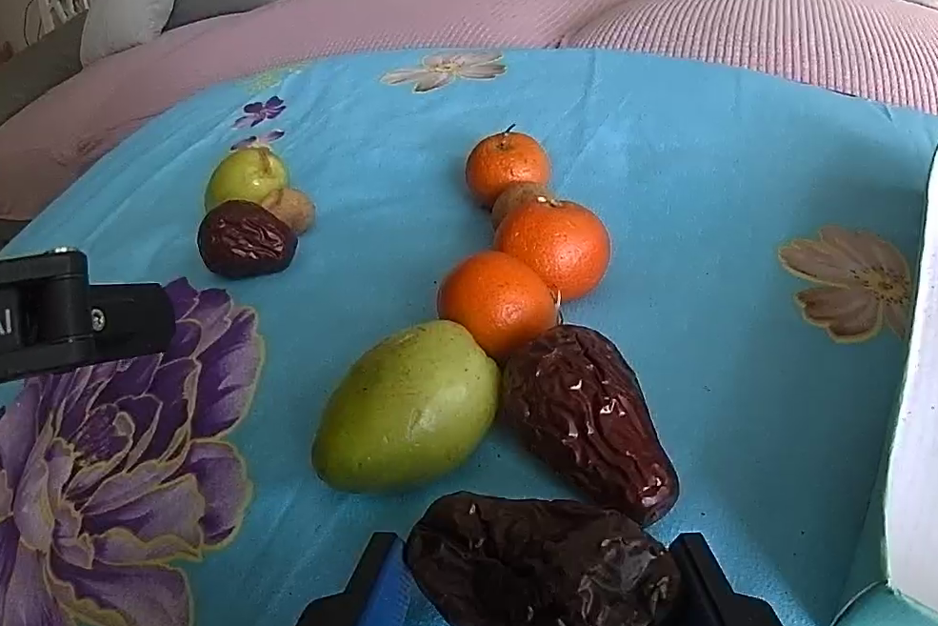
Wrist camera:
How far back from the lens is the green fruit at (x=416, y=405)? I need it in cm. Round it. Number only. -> 14
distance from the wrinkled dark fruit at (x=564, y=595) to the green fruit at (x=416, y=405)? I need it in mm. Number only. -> 61
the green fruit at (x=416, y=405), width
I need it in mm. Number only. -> 36
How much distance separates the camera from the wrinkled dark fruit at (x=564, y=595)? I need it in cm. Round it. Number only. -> 10
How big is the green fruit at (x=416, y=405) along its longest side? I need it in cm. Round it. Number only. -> 5
